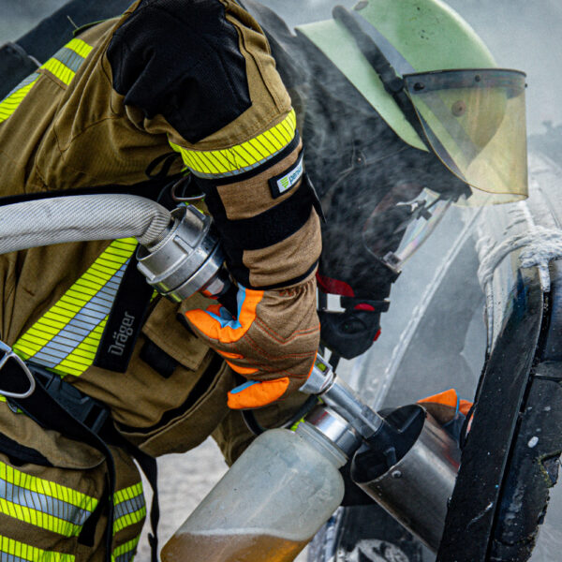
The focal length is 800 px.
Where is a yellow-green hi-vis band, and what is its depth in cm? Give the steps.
Location: (78, 316)
Edge pixels: (42, 365), (133, 238)
Span in the image = √((133 − 42)² + (365 − 238)²) = 156 px
Physical span ≈ 17.0 cm
Depth = focal length × physical span / span in the image = 800 × 17.0 / 156 = 87.2 cm
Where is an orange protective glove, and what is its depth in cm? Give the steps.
Location: (264, 341)
Edge pixels: (229, 392), (315, 294)
Span in the image = √((315 − 229)² + (392 − 294)²) = 130 px
Physical span ≈ 13.7 cm
Depth = focal length × physical span / span in the image = 800 × 13.7 / 130 = 84.3 cm
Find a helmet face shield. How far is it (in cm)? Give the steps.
Location: (476, 127)
Edge pixels: (442, 70), (519, 199)
Span in the image = √((519 − 442)² + (199 − 70)²) = 150 px
Physical span ≈ 19.0 cm
Depth = focal length × physical span / span in the image = 800 × 19.0 / 150 = 101.3 cm
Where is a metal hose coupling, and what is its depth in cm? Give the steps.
Location: (185, 258)
Edge pixels: (173, 301), (199, 210)
Span in the image = √((199 − 173)² + (301 − 210)²) = 95 px
Physical span ≈ 9.6 cm
Depth = focal length × physical span / span in the image = 800 × 9.6 / 95 = 80.8 cm
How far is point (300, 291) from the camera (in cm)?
83.2
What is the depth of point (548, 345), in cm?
74.4
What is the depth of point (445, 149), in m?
1.010
